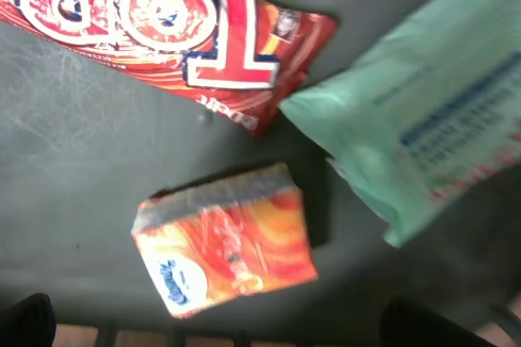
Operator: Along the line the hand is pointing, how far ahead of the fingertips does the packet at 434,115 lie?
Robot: 5.4 centimetres.
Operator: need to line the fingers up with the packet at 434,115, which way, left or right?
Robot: Right.
